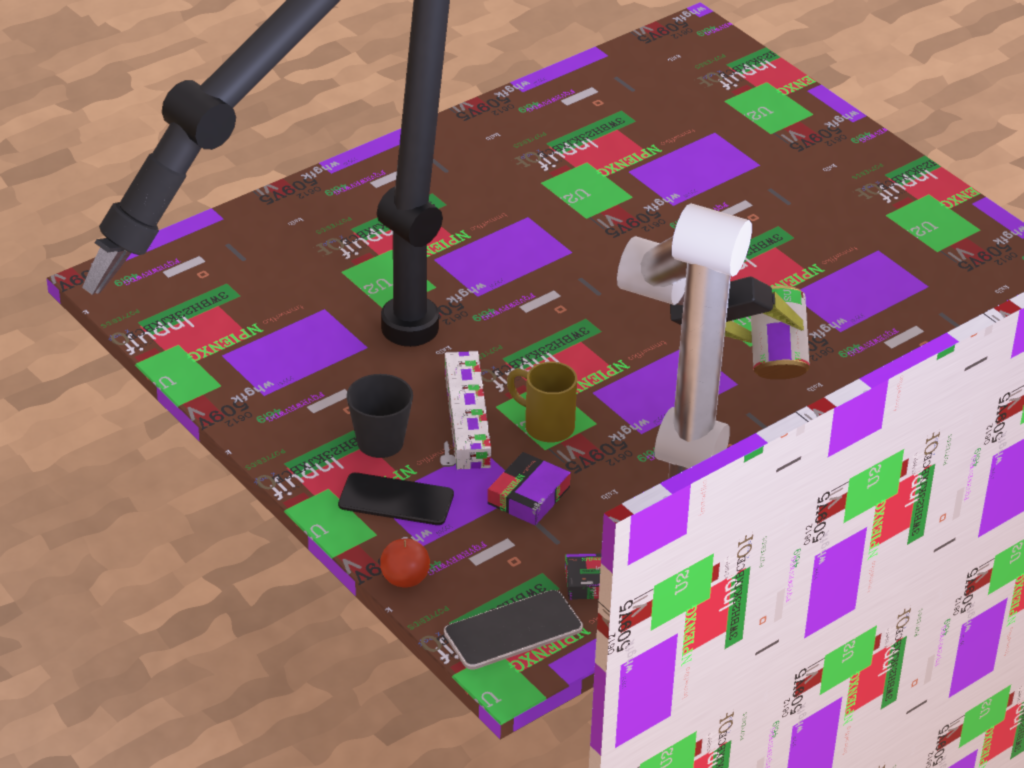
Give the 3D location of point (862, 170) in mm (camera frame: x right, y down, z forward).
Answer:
(529, -322, 4152)

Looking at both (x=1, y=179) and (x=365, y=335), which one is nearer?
(x=365, y=335)

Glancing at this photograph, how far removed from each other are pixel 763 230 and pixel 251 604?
1.123m

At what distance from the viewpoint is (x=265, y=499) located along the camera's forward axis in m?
3.593

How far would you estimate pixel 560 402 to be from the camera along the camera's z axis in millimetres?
3627

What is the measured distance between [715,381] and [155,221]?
70.4 cm

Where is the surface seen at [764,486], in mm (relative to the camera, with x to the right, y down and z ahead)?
(275, 112, 2993)

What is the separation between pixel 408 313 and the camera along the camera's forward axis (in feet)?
12.444

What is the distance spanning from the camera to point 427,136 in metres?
3.615

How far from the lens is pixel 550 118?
4.237m

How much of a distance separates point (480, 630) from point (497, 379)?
486 millimetres

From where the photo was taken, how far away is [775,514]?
303.9cm

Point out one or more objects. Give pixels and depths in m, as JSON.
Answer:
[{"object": "phone", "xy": [512, 629], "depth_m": 3.394}, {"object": "box", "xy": [583, 575], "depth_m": 3.447}]

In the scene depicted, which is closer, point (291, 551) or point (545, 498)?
point (545, 498)

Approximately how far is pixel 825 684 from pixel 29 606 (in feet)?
5.550

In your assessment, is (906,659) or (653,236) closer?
(906,659)

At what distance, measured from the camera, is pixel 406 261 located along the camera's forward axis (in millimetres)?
3734

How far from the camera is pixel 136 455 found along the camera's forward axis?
4.826m
